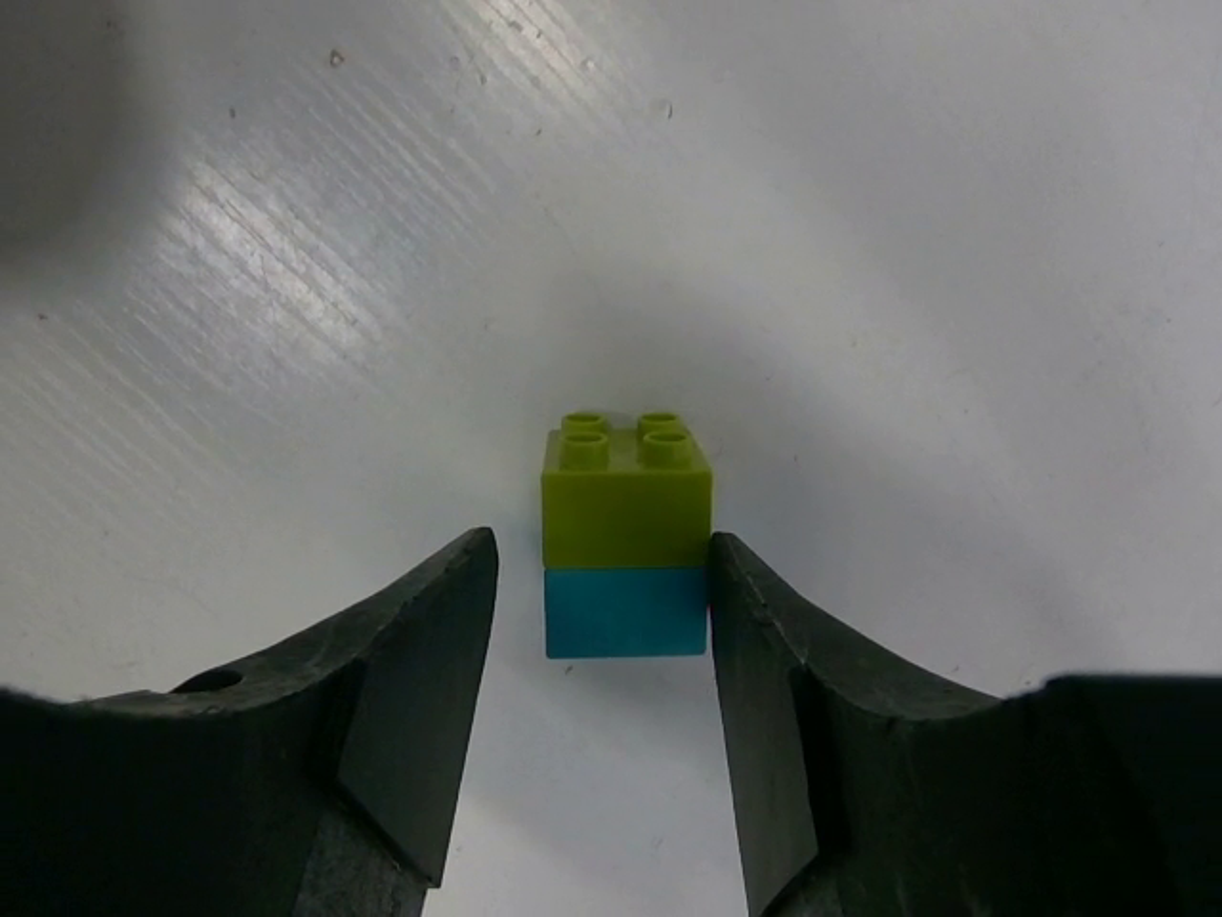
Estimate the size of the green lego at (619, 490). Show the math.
Actual span ≈ 3.1 cm
Edge pixels: (543, 490), (711, 490)
Span in the image = 711 - 543 = 168 px
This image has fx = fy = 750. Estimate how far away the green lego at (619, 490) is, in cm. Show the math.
Depth = focal length * actual span / span in the image = 750 * 3.1 / 168 = 13.8 cm
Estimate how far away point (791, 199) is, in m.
0.153
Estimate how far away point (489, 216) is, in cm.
15.1
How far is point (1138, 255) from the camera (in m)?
0.161
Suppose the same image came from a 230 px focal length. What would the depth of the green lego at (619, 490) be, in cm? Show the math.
Depth = focal length * actual span / span in the image = 230 * 3.1 / 168 = 4.2 cm
